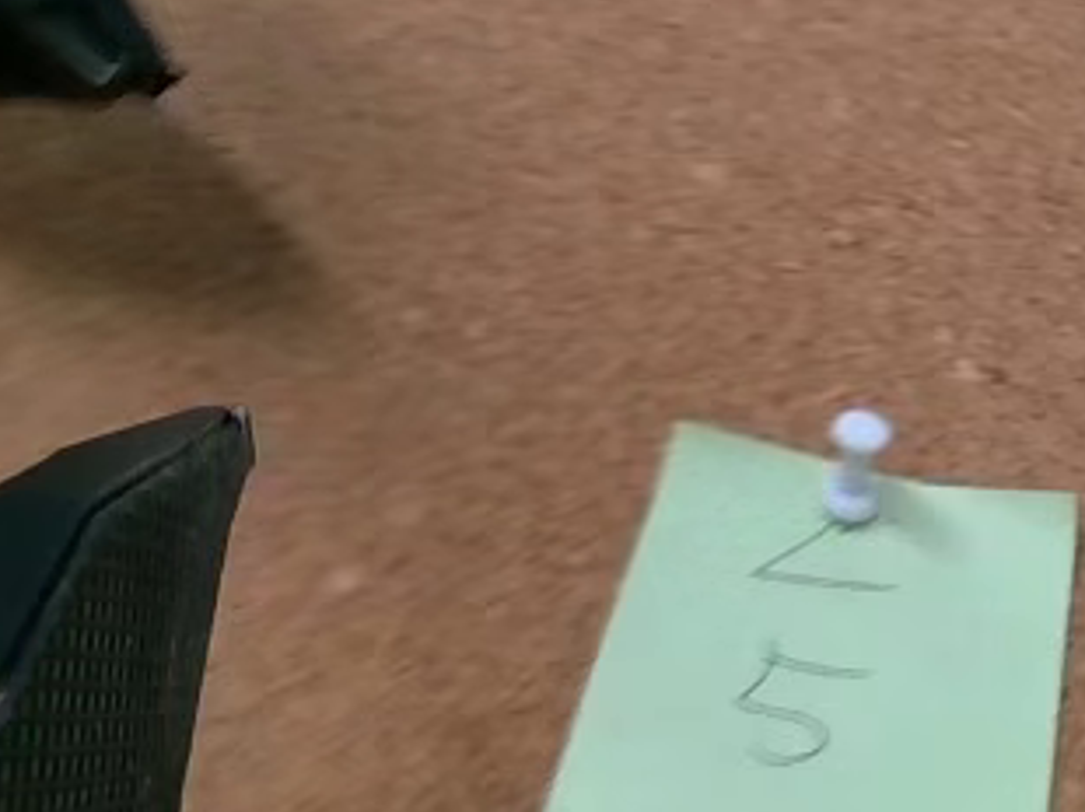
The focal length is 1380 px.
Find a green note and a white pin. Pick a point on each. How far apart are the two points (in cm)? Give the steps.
Green note: at (813, 740), depth ≈ 14.8 cm
White pin: at (859, 435), depth ≈ 16.2 cm
Difference in the image plane ≈ 3.3 cm
Depth difference = 16.2 - 14.8 = 1.4 cm
Total distance = √(difference in the image plane² + depth difference²) = √(3.3² + 1.4²) = 3.6 cm
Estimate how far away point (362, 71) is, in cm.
24.3
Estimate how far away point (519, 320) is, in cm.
19.7
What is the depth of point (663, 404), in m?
0.18
